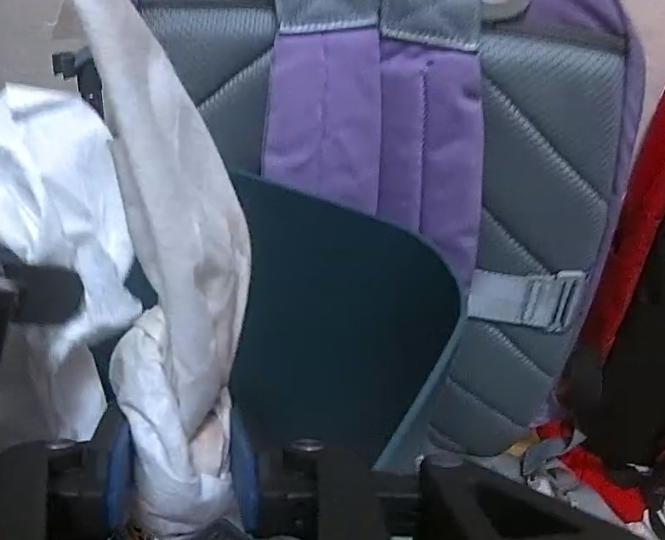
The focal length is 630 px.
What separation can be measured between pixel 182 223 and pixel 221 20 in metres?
0.236

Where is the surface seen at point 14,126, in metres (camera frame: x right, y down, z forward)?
(-0.102, -0.048, 0.184)

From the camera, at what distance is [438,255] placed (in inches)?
10.23

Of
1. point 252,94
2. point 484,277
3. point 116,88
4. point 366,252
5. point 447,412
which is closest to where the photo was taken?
point 116,88

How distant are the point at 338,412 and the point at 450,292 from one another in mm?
117

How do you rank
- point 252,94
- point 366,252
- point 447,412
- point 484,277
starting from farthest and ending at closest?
point 447,412, point 484,277, point 252,94, point 366,252

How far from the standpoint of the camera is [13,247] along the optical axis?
6.85 inches

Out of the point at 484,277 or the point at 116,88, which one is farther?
the point at 484,277

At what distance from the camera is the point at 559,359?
0.425 m

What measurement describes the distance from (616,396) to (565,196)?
0.222 metres

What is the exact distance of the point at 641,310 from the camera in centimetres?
46.2

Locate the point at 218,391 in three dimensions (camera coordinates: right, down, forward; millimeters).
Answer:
(-22, 24, 123)

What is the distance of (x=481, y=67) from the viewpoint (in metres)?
0.302

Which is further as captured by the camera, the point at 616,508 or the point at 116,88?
the point at 616,508

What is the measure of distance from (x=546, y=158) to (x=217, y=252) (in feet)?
0.830

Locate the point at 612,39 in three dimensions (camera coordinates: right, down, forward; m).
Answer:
(0.152, -0.116, 0.294)

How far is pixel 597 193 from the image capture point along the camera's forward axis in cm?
34.1

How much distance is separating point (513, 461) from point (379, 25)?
0.365m

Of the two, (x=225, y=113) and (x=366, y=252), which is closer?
(x=366, y=252)

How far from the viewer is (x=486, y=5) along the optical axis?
289 millimetres

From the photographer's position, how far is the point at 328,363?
1.087ft

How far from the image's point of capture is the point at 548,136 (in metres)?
0.320

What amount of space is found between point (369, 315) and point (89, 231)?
155mm
